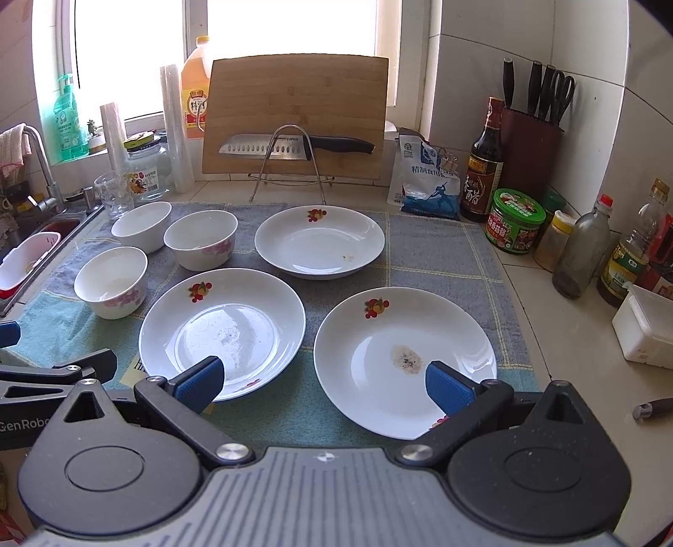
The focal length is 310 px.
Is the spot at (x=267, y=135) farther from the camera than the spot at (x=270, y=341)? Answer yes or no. Yes.
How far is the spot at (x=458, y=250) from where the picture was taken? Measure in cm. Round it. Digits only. 48
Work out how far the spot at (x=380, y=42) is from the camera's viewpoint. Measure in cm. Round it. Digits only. 58
